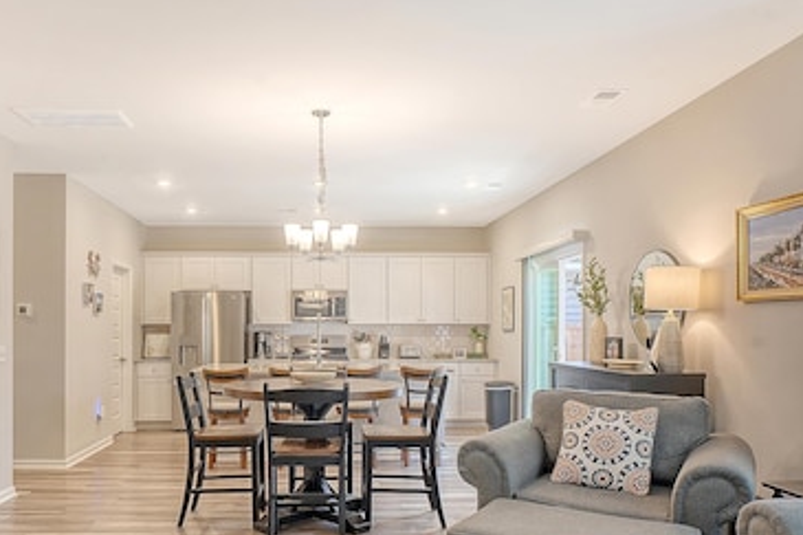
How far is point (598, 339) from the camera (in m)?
5.17
